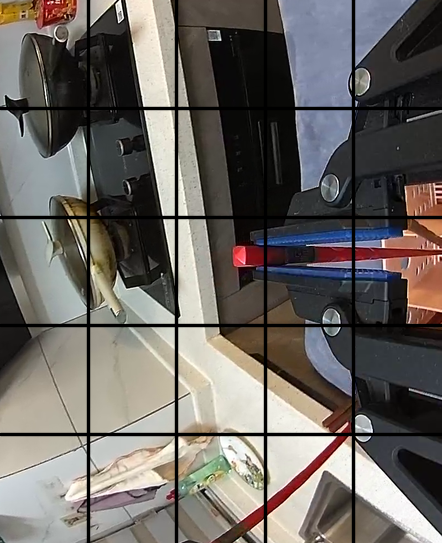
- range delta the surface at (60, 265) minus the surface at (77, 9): 40.7 cm
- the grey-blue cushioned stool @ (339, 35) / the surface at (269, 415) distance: 67.1 cm
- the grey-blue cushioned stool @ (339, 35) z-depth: 32.2 cm
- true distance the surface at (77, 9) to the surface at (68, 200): 57.9 cm
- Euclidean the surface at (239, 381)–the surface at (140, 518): 67.7 cm
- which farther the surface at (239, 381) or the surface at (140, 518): the surface at (140, 518)
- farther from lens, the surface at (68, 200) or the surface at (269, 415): the surface at (68, 200)
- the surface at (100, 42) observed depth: 62.0 cm
